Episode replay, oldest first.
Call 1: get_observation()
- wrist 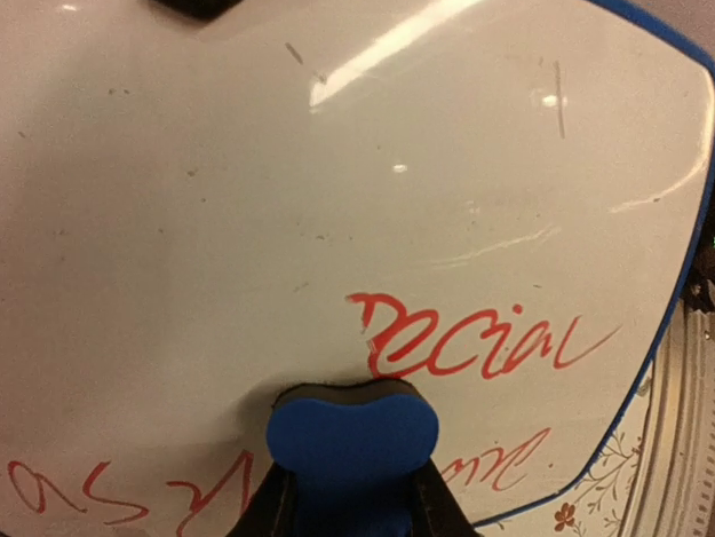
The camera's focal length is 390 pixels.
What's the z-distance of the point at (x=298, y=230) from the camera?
7 cm
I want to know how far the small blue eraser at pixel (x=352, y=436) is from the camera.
8 cm
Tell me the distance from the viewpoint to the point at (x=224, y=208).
7 cm
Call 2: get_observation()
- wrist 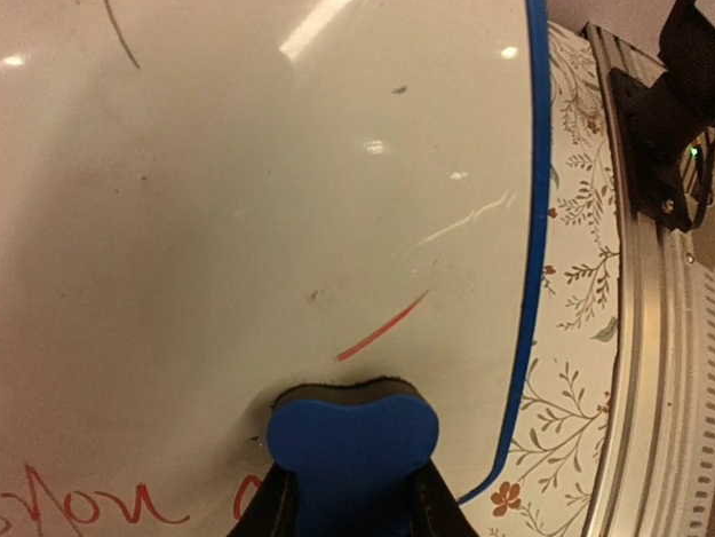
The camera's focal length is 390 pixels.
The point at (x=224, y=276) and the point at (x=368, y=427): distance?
4 cm
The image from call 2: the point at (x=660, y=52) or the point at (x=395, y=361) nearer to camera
The point at (x=395, y=361)
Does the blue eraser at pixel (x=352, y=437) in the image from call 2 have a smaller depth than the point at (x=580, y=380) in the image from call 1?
Yes
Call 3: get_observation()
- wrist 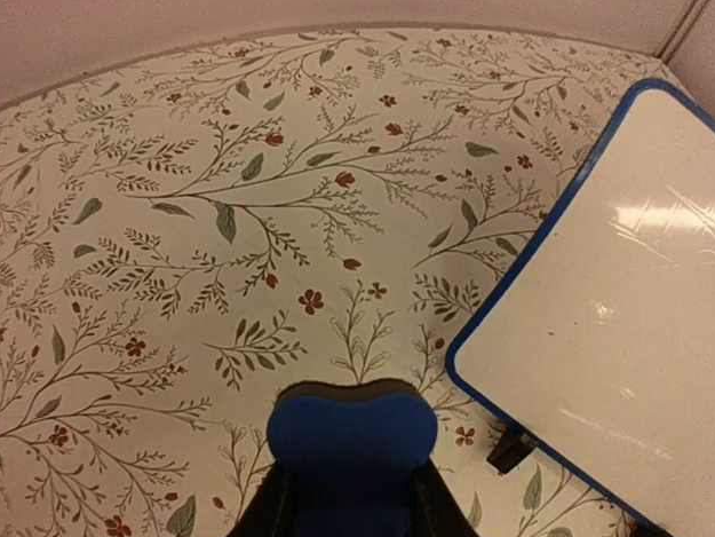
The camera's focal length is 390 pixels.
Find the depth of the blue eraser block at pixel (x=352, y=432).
8 cm
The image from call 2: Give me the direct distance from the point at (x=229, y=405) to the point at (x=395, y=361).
4 cm
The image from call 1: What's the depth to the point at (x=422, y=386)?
10 cm
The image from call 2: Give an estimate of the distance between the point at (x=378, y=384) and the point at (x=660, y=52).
36 cm
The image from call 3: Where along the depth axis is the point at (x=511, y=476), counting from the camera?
22 cm
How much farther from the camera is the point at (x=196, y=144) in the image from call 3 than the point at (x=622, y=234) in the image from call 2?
7 cm
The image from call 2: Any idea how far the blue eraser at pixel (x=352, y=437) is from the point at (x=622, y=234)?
26 cm
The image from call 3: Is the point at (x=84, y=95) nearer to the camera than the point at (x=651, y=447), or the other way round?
The point at (x=651, y=447)
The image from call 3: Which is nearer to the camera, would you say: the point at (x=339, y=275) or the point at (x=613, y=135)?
The point at (x=613, y=135)
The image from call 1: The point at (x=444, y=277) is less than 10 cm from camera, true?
Yes
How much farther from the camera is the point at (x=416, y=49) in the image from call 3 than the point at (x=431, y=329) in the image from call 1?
31 cm
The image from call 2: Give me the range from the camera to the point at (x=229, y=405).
9 cm
